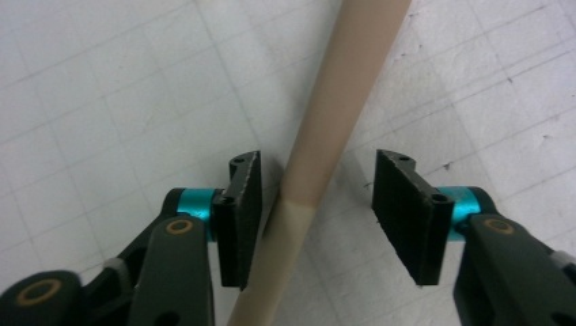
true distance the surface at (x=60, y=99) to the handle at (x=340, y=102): 4.2 inches
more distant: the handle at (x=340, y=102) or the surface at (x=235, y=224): the handle at (x=340, y=102)
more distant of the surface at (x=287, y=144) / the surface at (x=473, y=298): the surface at (x=287, y=144)
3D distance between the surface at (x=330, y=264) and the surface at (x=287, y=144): 1.8 inches
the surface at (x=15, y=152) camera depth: 4.5 inches
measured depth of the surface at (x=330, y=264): 4.2 inches
